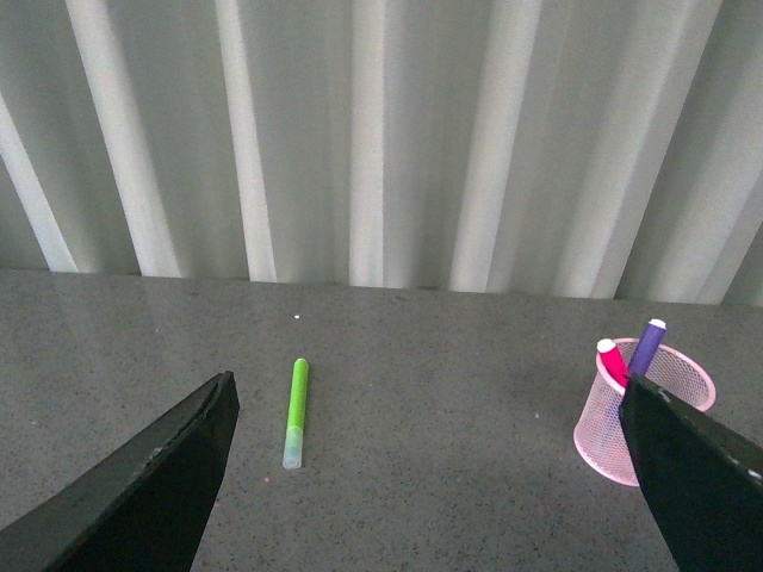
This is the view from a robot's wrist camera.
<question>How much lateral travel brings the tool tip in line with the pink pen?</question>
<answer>right by 18.8 cm</answer>
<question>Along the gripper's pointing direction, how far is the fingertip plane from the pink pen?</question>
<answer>24.1 cm</answer>
